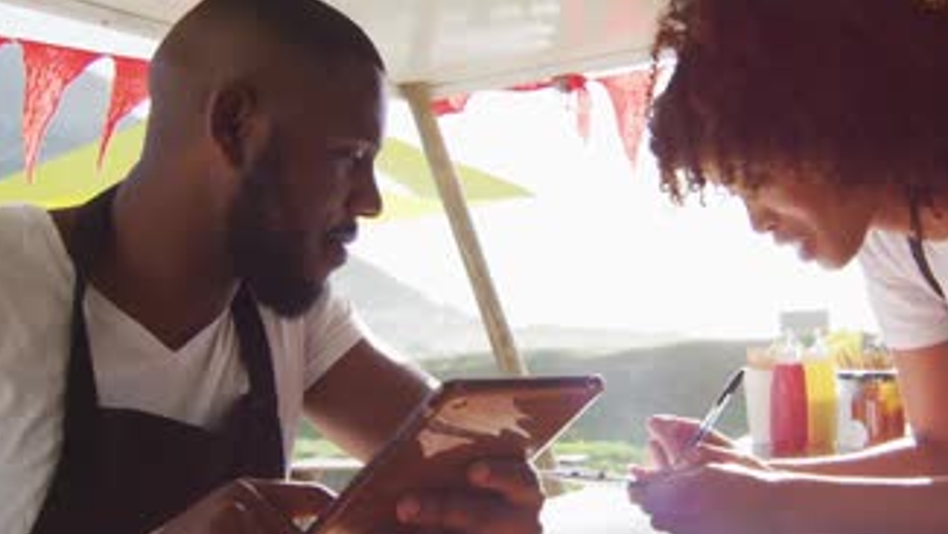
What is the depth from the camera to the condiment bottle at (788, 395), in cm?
211.9
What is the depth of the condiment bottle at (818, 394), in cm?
215.0
